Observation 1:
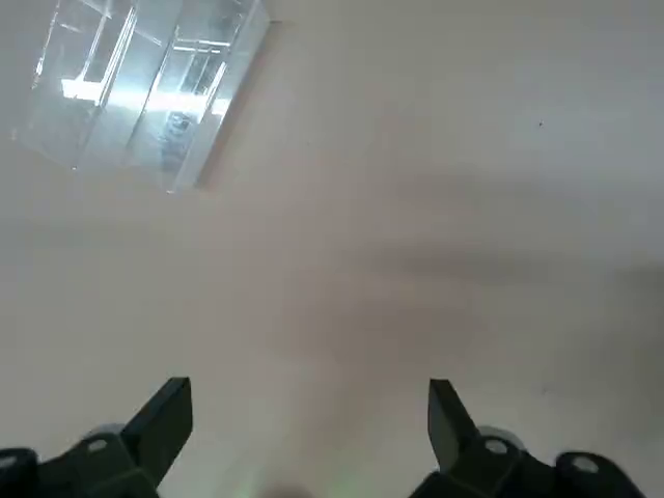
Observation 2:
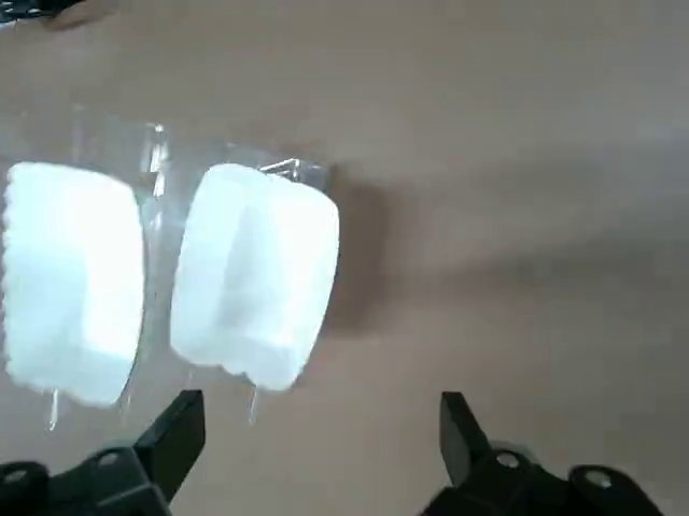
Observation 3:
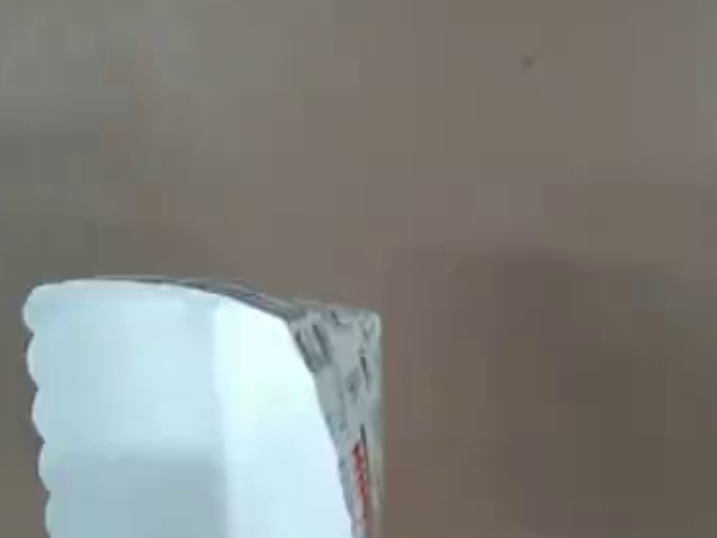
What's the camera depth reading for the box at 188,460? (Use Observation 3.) 178 mm.
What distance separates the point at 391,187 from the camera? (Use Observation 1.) Approximately 537 mm.
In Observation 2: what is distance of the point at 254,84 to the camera 397 mm, roughly.
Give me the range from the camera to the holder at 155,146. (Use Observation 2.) Approximately 425 mm.
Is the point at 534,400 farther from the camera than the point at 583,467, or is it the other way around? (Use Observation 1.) Looks like the point at 534,400.
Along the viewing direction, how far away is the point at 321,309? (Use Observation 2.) 284 mm.
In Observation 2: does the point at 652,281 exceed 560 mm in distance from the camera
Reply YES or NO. NO
